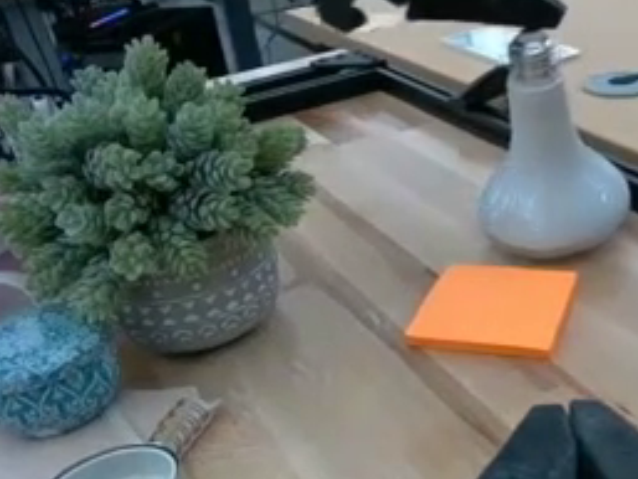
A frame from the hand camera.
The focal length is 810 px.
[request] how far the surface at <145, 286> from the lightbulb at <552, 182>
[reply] 21.9 cm.
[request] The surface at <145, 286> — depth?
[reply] 41.8 cm.
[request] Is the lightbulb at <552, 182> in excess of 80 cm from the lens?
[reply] No.
